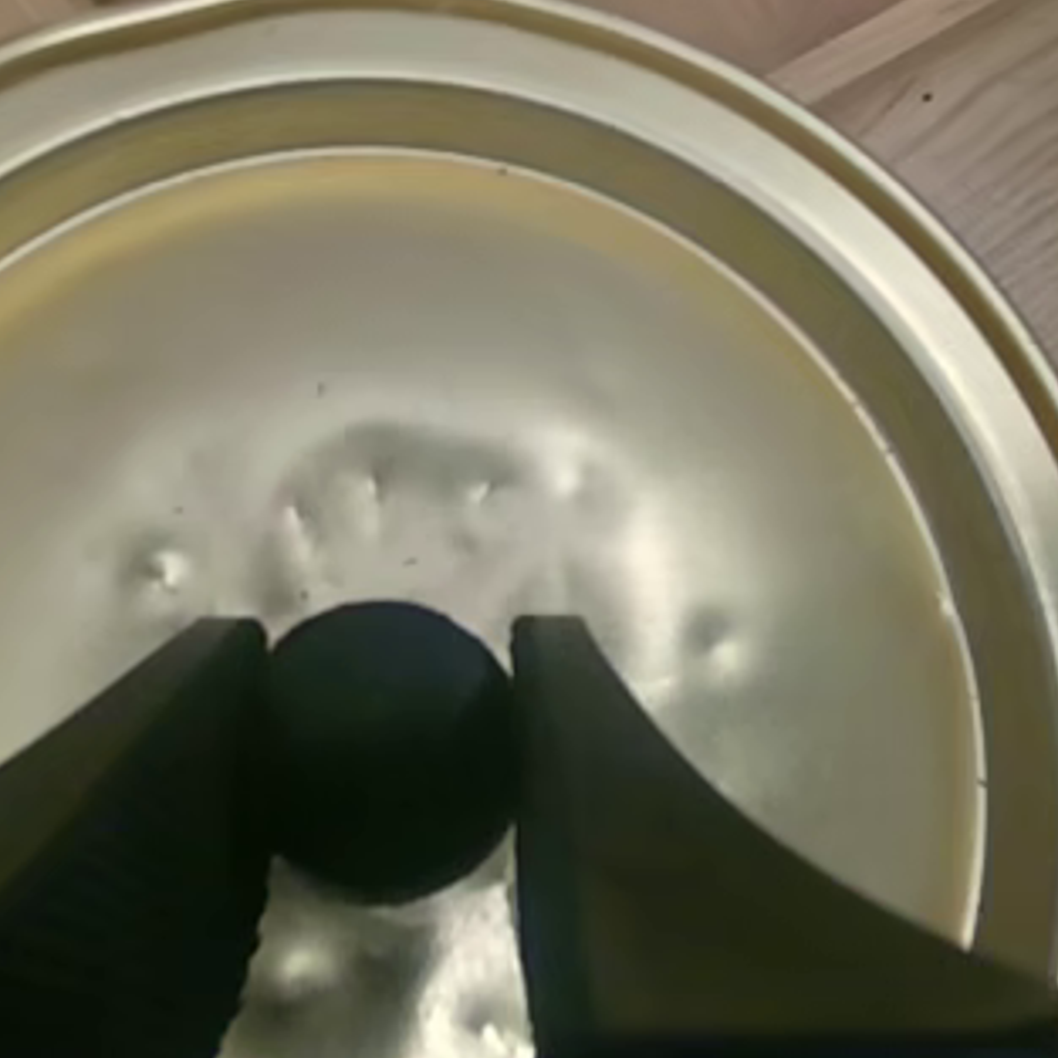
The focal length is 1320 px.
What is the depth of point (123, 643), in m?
0.132
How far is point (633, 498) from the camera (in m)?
0.145
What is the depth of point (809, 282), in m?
0.156
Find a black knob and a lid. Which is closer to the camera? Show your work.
Black knob: pixel (387, 748), depth ≈ 11.2 cm
Lid: pixel (437, 346), depth ≈ 14.8 cm
Depths: 11.2 < 14.8
Closer to the camera: black knob
